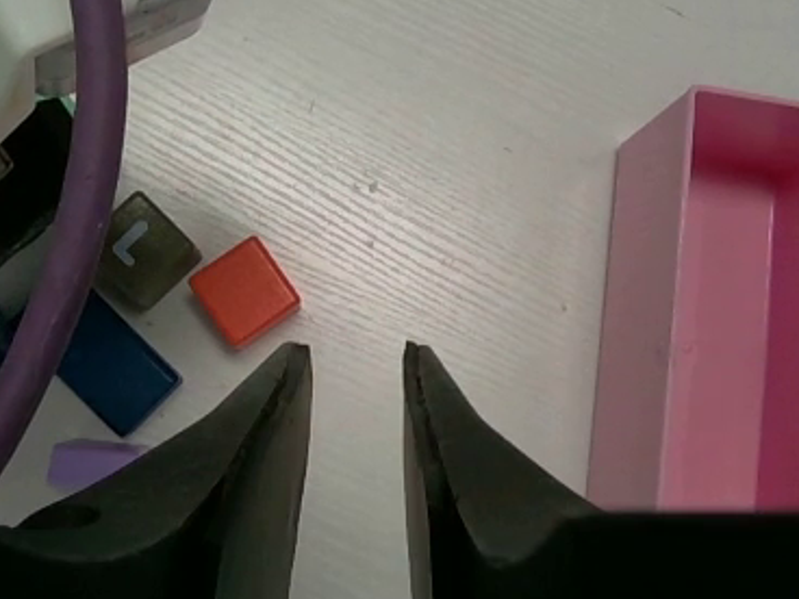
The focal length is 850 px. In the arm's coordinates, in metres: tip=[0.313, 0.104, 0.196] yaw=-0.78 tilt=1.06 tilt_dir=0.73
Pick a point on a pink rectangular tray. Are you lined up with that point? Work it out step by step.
Pink rectangular tray: at (763, 313)
Going straight down, the gripper lands at: (328, 392)
Error right in the image ≈ 0.179 m
Error up in the image ≈ 0.034 m
Image right, in the arm's axes = (cos(yaw), sin(yaw)) = (cos(-0.78), sin(-0.78)) = (0.711, -0.703)
Image up, in the arm's axes = (-sin(yaw), cos(yaw)) = (0.703, 0.711)
Move = error right · image right + error up · image up = 0.179 · (0.711, -0.703) + 0.034 · (0.703, 0.711) = (0.151, -0.102) m
Goal = tip + move = (0.313, 0.104) + (0.151, -0.102) = (0.464, 0.002) m
Length of the move = √(0.151² + (-0.102)²) = 0.182 m
Lined up (within 0.02 m)? 0.182 ≥ 0.02, so no
